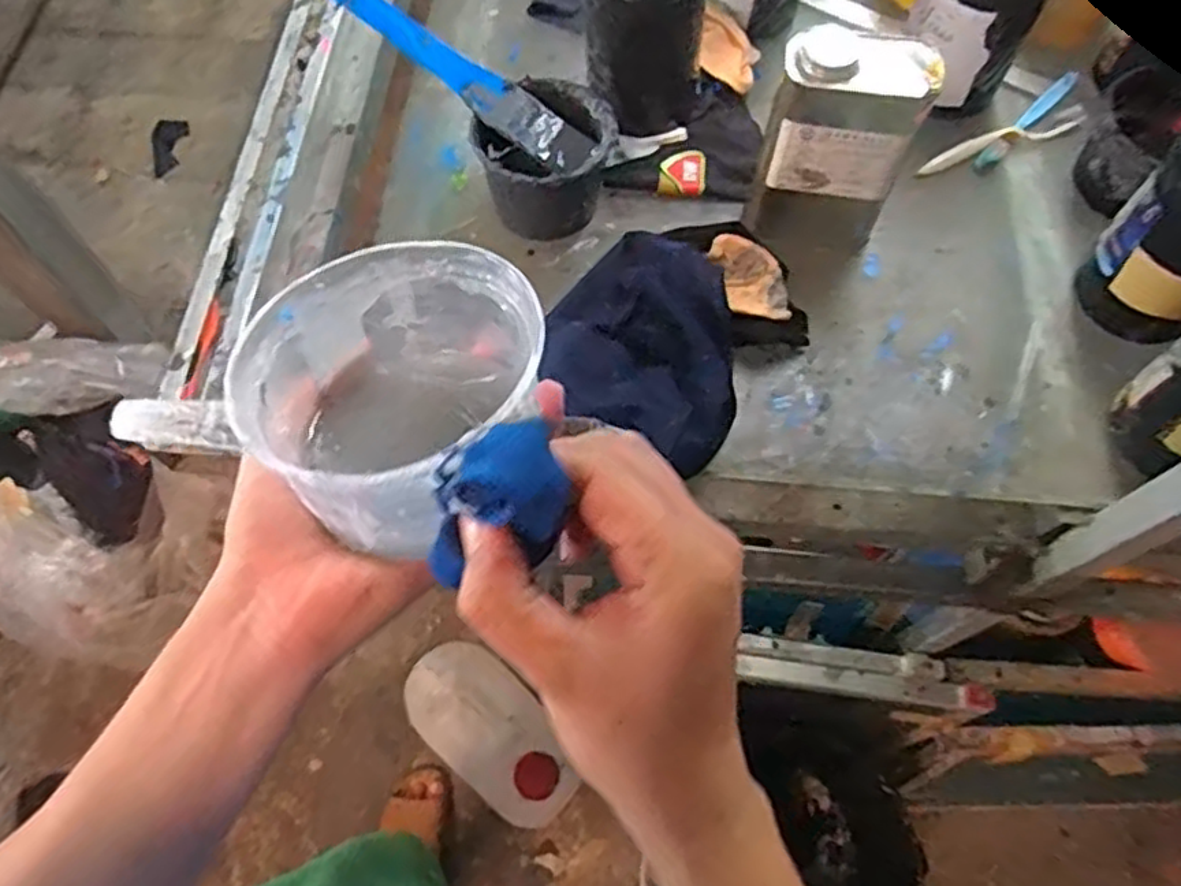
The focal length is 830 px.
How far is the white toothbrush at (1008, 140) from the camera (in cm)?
77.4
